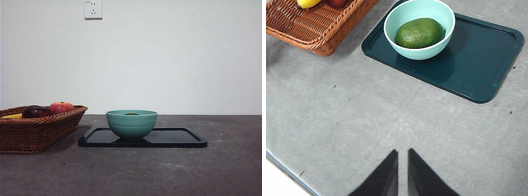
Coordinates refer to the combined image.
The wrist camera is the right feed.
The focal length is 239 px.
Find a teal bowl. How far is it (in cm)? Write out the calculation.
Pixel: (445, 19)
Opposite edges: (395, 51), (444, 3)
Size in the image = sqrt((444 - 395)^2 + (51 - 3)^2) = 69 px
Real size: about 11.7 cm
Depth = focal length * real size / size in the image = 239 * 11.7 / 69 = 40.5 cm
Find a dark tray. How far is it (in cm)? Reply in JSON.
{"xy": [482, 53], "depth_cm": 42.1}
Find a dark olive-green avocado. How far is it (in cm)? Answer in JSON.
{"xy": [419, 32], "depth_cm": 39.9}
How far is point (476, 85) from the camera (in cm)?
39.0
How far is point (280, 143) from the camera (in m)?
0.399
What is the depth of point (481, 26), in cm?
45.0
